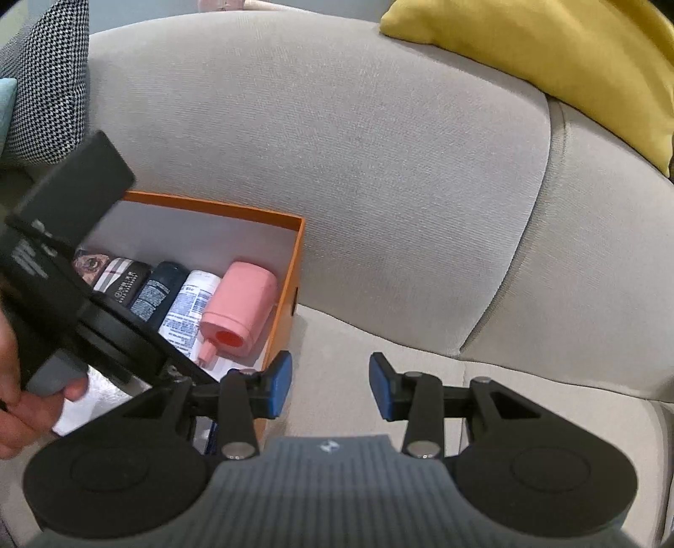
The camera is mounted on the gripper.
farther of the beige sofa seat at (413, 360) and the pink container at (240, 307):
The beige sofa seat
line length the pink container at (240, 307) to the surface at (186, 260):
9.1 centimetres
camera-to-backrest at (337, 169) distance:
26.4 centimetres
